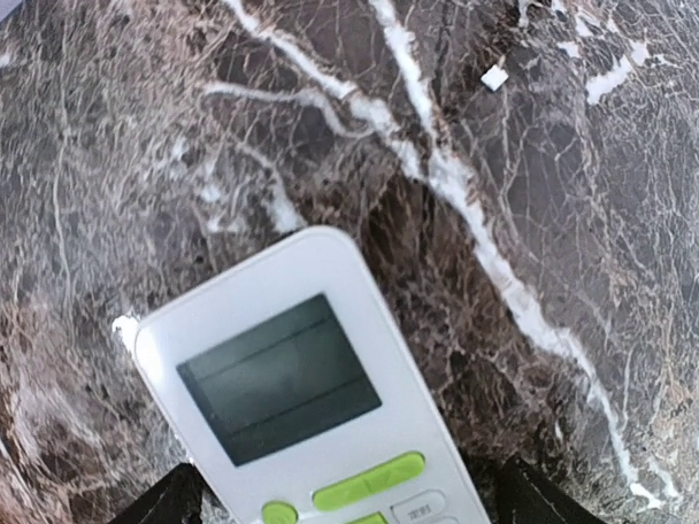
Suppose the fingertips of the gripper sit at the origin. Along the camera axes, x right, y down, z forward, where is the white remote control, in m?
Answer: (-0.015, -0.035, -0.012)
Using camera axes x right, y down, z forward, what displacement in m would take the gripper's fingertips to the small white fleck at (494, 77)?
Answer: (0.037, -0.106, -0.005)
